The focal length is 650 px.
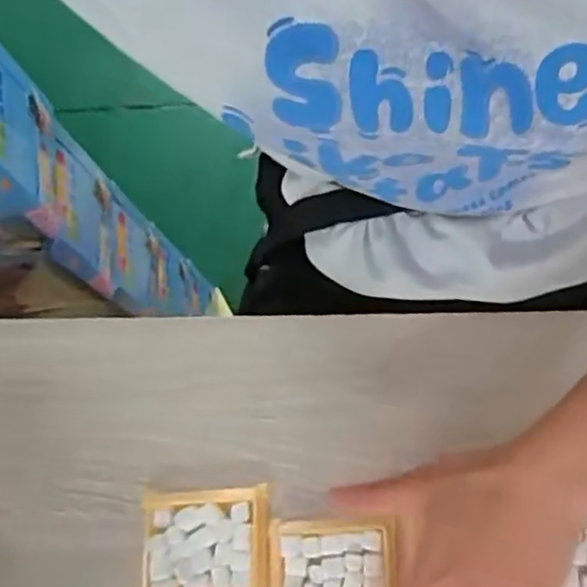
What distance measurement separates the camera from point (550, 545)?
0.31m

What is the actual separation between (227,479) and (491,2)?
31.2 centimetres

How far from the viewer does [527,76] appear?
0.739 feet

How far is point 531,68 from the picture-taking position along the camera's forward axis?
223mm

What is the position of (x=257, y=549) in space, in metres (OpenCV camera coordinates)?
(-0.018, 0.157, 0.393)

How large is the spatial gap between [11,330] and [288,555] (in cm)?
24.3

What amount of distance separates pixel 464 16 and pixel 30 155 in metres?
0.48

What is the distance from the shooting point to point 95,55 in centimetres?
129.1

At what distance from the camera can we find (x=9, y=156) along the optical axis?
58.6 centimetres

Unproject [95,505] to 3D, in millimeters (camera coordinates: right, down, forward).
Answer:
(-119, 135, 428)

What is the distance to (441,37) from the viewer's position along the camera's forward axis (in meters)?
0.22

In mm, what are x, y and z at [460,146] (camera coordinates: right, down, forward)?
(65, -55, 240)

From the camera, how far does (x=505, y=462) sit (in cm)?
31.0

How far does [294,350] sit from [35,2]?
1.01m

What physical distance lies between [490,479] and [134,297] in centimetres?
57.2

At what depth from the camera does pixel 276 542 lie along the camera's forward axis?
399 mm

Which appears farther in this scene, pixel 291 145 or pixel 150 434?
pixel 150 434

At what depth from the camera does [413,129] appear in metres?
0.24

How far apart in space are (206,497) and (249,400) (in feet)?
0.22
